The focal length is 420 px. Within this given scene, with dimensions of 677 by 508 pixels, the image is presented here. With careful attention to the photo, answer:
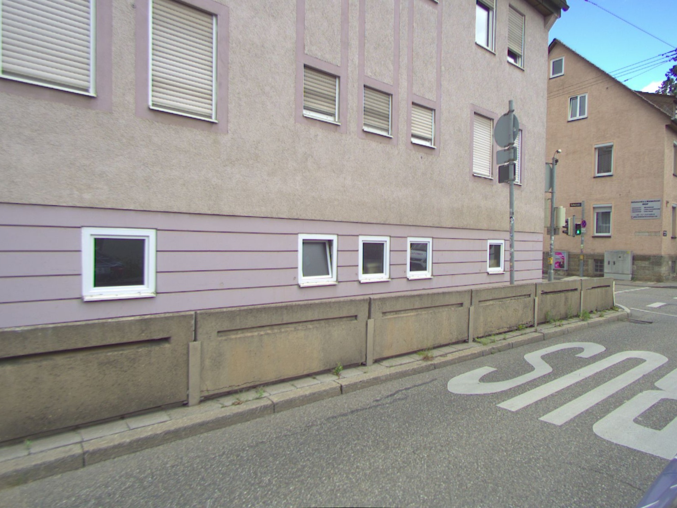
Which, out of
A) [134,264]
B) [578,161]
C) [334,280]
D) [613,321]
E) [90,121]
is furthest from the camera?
[578,161]

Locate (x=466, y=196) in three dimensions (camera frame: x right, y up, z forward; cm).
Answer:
(282, 122, 918)

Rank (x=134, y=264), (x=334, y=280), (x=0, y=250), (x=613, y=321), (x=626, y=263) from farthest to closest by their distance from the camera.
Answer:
(x=626, y=263) > (x=613, y=321) > (x=334, y=280) > (x=134, y=264) > (x=0, y=250)

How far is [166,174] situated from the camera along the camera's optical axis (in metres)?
5.27

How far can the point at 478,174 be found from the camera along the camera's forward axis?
943 cm

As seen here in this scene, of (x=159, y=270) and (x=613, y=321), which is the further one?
(x=613, y=321)

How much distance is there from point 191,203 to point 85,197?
1.17 metres

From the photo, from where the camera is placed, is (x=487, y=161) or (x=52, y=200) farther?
(x=487, y=161)

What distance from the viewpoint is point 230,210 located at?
579cm

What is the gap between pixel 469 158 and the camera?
30.2 feet

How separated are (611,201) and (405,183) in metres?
18.0

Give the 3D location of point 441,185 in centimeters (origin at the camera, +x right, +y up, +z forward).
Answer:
(212, 136, 860)

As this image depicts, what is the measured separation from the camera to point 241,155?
585cm

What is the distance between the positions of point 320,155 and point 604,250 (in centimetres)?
2000

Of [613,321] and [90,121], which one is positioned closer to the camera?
[90,121]

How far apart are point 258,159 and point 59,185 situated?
241 cm

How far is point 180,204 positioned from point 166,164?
19.4 inches

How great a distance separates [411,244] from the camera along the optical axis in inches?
322

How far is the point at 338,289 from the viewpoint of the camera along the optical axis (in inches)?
276

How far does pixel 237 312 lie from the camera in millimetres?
5883

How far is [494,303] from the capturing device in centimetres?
676

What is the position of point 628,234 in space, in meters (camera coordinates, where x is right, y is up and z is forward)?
(14.28, 0.92, 20.24)

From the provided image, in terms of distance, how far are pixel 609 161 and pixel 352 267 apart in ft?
66.2
